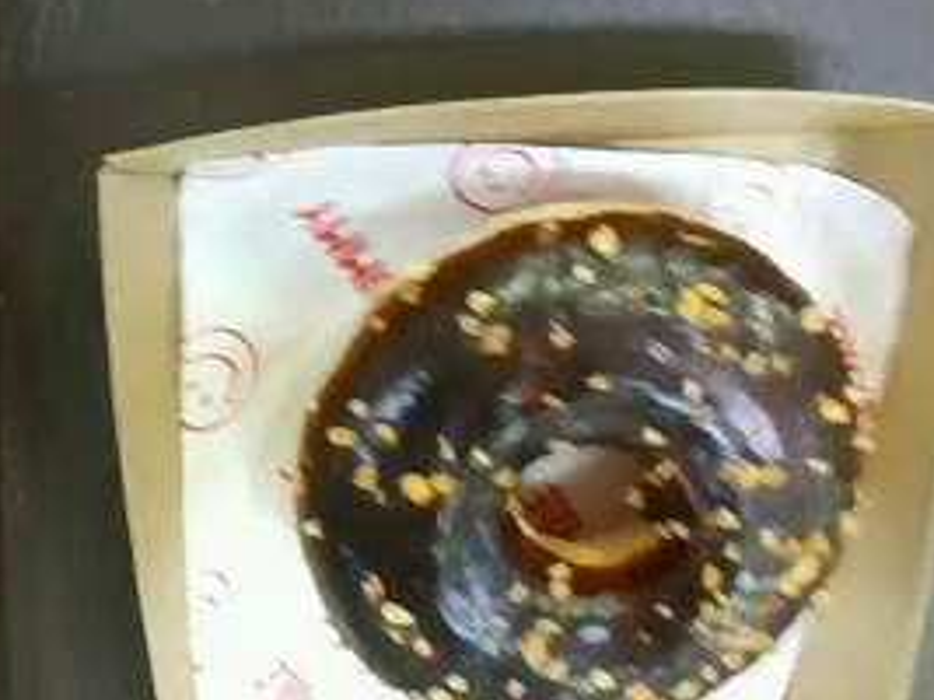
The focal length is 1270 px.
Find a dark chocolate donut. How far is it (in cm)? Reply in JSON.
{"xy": [634, 334], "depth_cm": 18.0}
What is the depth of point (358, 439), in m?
0.189
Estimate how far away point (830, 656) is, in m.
0.227
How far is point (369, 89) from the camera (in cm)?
20.5
